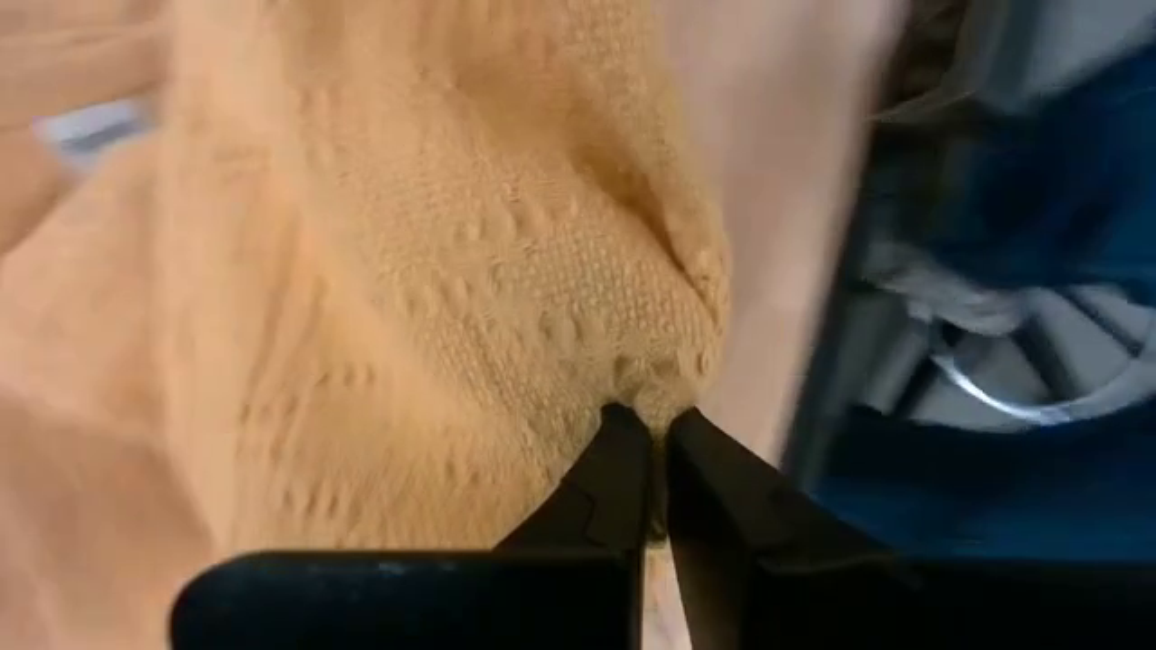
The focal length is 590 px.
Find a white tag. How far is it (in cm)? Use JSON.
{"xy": [85, 129], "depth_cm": 18.8}
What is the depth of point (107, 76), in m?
0.19
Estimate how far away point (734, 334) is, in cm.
22.6
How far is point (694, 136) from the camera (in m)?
0.22
